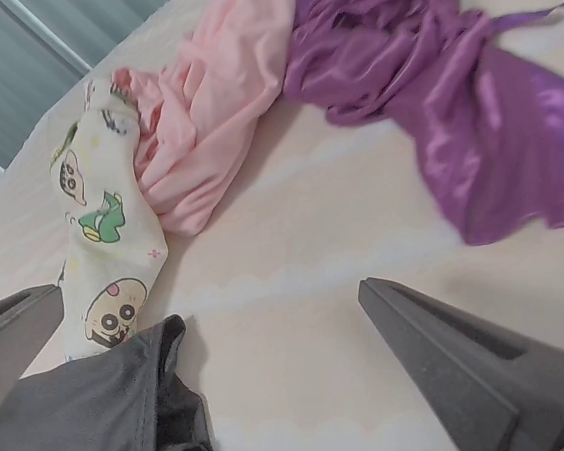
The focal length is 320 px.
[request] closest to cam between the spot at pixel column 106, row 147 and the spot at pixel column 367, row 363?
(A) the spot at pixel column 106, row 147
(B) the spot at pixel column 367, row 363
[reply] (B) the spot at pixel column 367, row 363
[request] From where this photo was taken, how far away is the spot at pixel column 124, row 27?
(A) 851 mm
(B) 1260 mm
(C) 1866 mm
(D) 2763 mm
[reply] (B) 1260 mm
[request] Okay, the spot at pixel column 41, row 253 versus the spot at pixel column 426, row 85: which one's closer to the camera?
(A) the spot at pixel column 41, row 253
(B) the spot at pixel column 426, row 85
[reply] (B) the spot at pixel column 426, row 85
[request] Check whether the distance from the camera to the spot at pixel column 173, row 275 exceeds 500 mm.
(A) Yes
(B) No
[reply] (B) No
